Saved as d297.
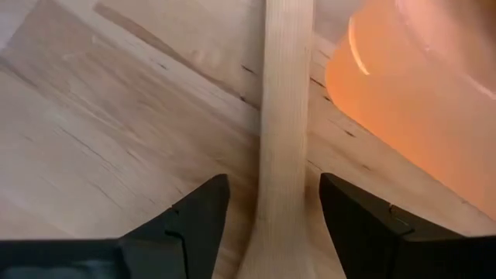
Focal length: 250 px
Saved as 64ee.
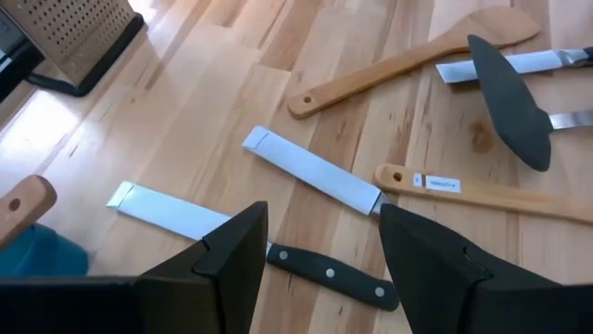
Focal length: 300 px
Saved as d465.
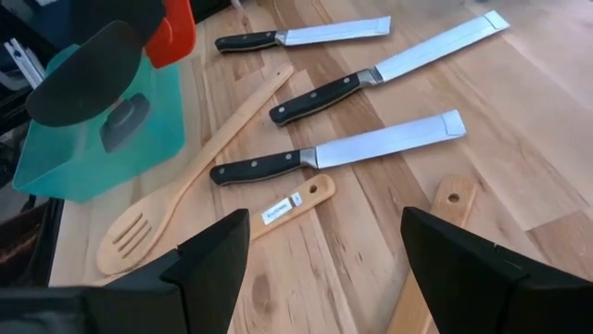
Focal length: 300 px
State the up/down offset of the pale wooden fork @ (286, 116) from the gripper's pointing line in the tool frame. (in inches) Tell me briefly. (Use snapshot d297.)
Move 1.0 in up.

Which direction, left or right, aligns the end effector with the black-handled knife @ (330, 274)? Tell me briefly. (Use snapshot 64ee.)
right

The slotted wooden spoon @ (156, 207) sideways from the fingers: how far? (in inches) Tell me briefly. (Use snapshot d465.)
6.7 in left or so.

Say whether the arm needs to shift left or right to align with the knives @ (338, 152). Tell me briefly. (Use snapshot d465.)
Easy: right.

